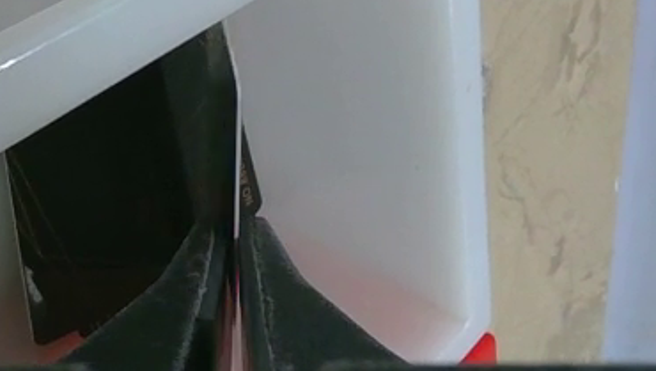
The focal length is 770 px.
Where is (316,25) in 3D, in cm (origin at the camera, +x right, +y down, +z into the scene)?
(-0.3, -3.3, 16.0)

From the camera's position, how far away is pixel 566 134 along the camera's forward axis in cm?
39.3

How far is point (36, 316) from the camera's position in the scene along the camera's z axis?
16.7 centimetres

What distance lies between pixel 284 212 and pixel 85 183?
0.066m

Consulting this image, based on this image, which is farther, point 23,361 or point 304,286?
point 23,361

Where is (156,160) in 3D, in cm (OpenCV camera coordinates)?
(-3.6, -0.5, 15.8)

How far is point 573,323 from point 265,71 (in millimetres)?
373

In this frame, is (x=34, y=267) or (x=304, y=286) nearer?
(x=304, y=286)

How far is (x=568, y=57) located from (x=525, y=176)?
5.8cm

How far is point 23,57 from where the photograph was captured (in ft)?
0.253

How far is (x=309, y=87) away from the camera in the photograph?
6.83 inches

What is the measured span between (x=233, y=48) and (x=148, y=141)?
0.041 m

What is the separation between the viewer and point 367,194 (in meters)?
0.181

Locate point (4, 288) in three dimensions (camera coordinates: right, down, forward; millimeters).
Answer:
(-75, 24, 172)

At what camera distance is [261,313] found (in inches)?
3.71

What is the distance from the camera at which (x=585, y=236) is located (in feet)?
1.512

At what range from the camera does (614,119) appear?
0.436 meters

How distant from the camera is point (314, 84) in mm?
172

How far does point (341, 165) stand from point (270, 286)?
3.20 inches

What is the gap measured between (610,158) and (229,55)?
325mm
